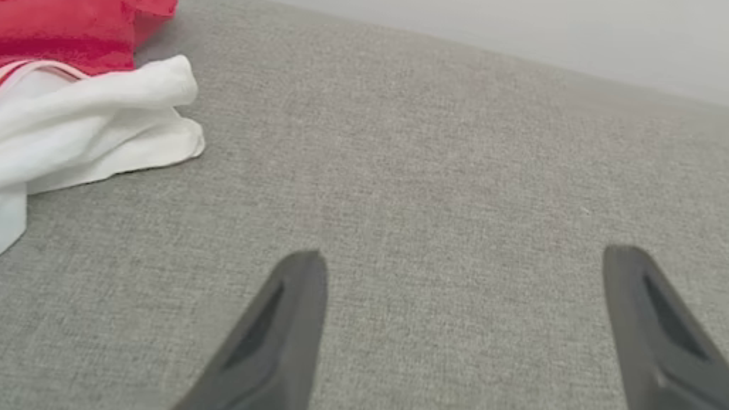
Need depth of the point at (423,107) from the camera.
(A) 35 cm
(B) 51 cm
A
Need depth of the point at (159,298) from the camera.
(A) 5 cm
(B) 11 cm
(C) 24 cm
C
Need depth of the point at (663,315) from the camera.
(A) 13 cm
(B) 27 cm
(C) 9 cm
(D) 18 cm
C
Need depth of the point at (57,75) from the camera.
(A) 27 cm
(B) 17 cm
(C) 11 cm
A
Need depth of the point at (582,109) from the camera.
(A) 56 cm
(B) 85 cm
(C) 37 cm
C
